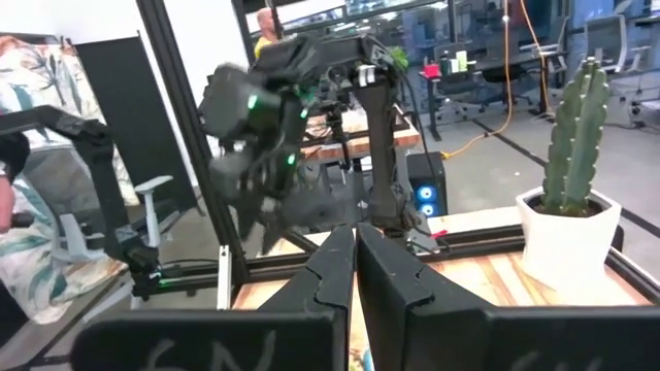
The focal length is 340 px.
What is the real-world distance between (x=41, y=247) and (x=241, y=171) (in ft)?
8.738

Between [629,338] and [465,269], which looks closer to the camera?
[629,338]

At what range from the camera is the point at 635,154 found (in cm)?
278.8

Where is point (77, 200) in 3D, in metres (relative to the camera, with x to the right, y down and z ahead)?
(-1.364, 0.101, 1.815)

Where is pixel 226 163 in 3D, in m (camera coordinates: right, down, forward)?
(-0.115, -0.021, 0.381)

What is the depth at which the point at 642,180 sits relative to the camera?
2.384 meters

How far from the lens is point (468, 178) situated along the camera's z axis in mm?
2981

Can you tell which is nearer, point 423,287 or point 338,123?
point 423,287

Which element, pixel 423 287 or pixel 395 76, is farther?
pixel 395 76

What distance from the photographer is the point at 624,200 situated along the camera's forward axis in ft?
7.267

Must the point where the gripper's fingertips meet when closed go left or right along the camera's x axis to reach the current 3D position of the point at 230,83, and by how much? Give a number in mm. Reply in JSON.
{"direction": "left", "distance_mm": 109}

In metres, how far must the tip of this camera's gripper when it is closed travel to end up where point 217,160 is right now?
0.320

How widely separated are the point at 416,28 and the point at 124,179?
12.591ft

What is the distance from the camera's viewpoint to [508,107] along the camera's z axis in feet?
14.571

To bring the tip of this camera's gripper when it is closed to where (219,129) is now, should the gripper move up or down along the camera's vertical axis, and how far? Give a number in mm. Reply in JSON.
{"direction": "up", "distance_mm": 73}

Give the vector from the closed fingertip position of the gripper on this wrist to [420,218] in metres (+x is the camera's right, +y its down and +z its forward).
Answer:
(0.185, 0.060, 0.604)

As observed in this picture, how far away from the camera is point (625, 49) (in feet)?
12.980

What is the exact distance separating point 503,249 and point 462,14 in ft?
14.618

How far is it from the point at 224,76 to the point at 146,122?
309.4 cm

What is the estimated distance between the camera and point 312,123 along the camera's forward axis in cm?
221.6

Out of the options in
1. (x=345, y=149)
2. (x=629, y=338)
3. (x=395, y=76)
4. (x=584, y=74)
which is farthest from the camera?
(x=345, y=149)

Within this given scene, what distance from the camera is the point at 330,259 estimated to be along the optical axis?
7.8cm

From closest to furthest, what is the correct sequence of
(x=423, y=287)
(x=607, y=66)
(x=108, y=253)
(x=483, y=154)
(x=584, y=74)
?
(x=423, y=287) → (x=584, y=74) → (x=108, y=253) → (x=483, y=154) → (x=607, y=66)

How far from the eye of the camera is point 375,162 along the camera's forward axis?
0.655m

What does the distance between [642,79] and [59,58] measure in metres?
5.936

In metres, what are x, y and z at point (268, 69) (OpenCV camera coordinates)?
(-0.071, -0.134, 0.399)

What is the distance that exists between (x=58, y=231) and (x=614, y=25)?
5.775 m
